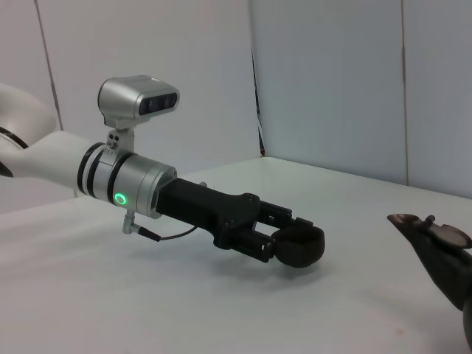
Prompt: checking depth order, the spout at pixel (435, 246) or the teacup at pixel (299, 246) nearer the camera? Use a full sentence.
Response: Of the spout at pixel (435, 246) and the teacup at pixel (299, 246), the shallower in depth is the spout.

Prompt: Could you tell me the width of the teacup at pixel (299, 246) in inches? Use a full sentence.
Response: Edge to edge, the teacup at pixel (299, 246) spans 2.1in.

